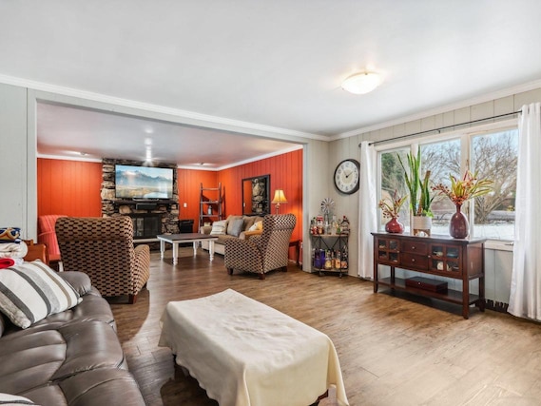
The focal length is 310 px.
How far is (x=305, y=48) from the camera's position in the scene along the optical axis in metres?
2.42

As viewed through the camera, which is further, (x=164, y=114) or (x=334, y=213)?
(x=334, y=213)

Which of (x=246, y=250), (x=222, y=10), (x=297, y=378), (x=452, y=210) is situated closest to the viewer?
(x=297, y=378)

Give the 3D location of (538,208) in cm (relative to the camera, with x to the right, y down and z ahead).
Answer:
(257, 5, 292)

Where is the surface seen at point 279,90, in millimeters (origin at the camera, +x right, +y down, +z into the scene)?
(94, -1218, 3326)

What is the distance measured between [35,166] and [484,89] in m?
4.73

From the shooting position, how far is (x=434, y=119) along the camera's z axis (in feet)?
12.9

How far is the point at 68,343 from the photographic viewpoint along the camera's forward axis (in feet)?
5.21

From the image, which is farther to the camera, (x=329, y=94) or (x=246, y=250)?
(x=246, y=250)

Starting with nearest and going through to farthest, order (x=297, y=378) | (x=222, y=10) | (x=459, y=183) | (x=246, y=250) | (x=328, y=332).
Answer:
(x=297, y=378) < (x=222, y=10) < (x=328, y=332) < (x=459, y=183) < (x=246, y=250)

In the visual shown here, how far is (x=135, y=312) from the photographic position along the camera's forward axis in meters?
3.31

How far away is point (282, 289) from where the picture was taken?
422 cm

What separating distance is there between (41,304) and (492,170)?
437cm

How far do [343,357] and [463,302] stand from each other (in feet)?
5.50

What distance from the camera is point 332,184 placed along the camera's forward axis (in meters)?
5.45

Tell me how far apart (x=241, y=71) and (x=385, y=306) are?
294 cm

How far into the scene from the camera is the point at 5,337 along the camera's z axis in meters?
1.64

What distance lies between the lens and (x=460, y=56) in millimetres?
2544

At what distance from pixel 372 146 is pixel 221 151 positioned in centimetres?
357

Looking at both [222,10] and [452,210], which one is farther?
[452,210]

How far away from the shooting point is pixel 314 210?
5326mm

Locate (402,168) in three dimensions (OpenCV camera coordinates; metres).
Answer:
(1.92, -0.50, 4.43)

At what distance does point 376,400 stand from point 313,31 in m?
2.43
